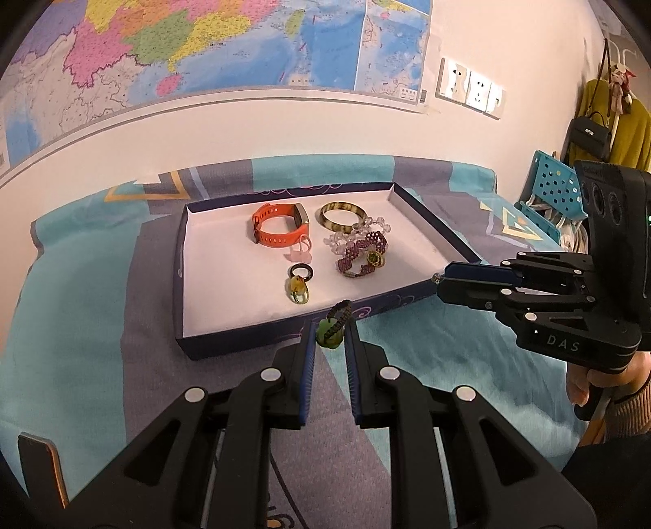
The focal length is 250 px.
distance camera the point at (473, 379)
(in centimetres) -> 16.9 centimetres
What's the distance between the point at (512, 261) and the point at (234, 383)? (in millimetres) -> 222 millimetres
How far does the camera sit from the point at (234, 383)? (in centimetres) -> 15.3 centimetres
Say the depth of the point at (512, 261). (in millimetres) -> 151 millimetres
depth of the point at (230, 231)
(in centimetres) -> 27.3 centimetres
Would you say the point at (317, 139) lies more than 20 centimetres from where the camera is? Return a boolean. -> True
